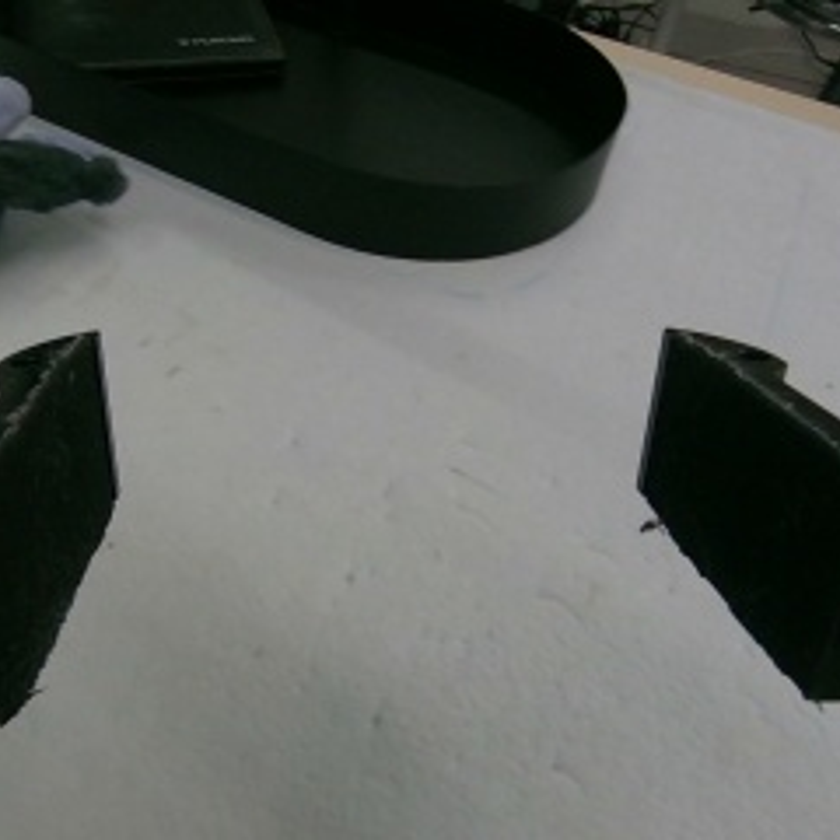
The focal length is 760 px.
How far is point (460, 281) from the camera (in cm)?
25.1
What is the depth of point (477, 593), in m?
0.179
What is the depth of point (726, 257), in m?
0.269
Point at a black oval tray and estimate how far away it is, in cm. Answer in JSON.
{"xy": [418, 145], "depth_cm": 30.4}
